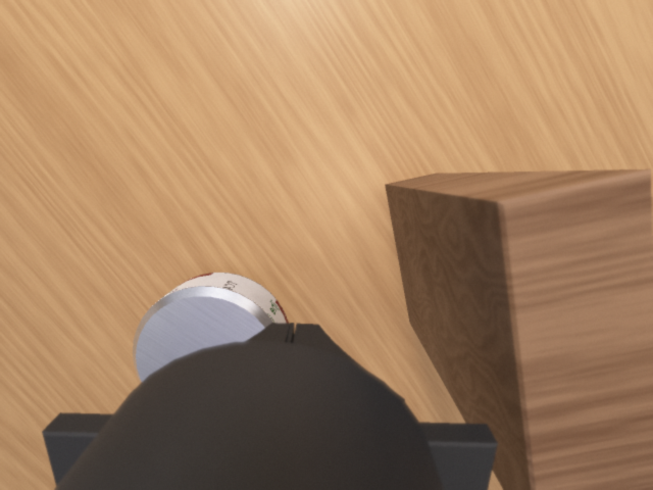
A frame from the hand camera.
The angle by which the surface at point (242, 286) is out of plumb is 0°.
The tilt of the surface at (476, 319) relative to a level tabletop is 90°.
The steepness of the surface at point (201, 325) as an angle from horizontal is 0°.
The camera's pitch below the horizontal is 78°.
